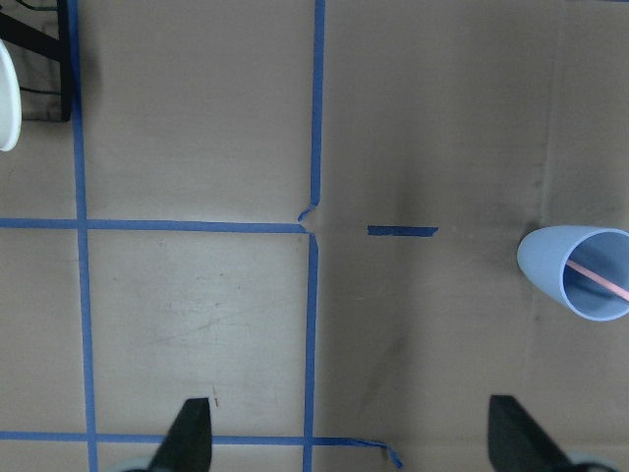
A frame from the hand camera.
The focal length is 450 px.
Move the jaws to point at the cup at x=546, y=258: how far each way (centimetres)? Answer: 19.4 cm to the right and 1.3 cm up
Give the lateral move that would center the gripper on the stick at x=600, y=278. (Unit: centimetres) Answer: 24.3 cm to the right
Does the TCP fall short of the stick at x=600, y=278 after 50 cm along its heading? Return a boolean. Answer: False
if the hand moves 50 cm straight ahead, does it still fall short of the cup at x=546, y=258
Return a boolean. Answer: False
